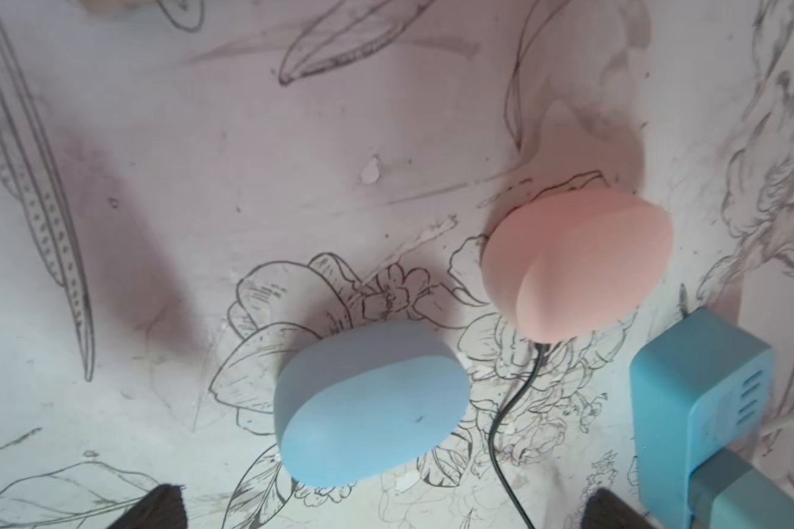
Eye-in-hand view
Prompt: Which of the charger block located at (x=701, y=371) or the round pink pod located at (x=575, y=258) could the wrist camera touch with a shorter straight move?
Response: the round pink pod

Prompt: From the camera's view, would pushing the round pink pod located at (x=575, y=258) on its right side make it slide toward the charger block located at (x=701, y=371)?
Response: no

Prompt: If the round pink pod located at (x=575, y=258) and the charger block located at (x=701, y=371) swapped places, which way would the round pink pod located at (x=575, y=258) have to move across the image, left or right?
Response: right

